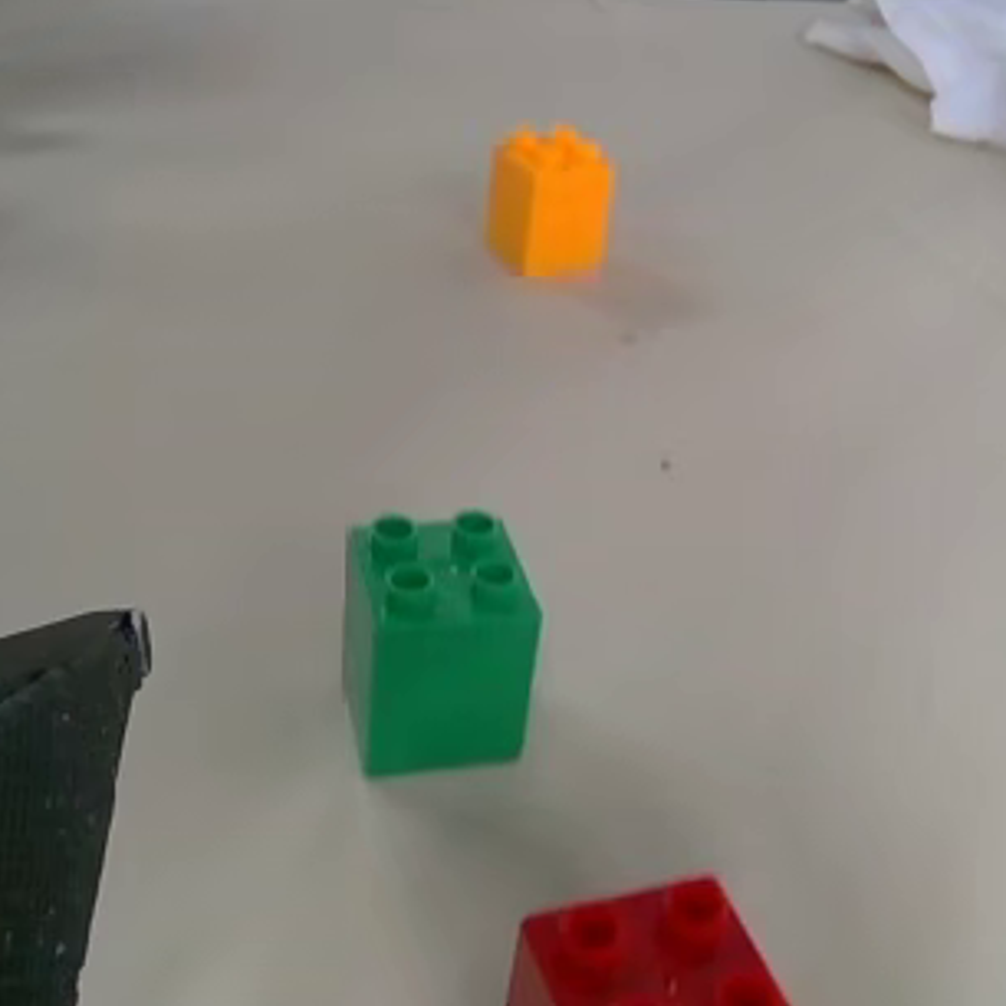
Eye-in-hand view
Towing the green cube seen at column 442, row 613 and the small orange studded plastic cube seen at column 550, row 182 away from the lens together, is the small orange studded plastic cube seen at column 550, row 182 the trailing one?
No.
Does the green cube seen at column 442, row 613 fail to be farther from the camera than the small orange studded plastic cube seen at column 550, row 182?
Yes.
